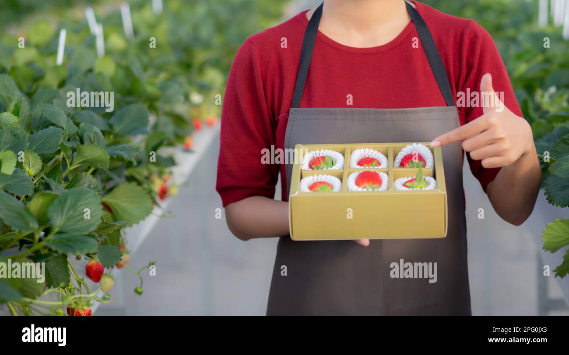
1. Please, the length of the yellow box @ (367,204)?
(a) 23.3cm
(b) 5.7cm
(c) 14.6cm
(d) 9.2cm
(a)
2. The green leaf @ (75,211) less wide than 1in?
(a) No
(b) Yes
(a)
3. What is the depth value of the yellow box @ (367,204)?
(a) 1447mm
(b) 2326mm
(a)
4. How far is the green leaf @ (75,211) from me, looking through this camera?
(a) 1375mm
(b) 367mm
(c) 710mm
(a)
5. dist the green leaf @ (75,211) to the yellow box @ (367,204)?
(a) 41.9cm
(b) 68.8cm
(a)
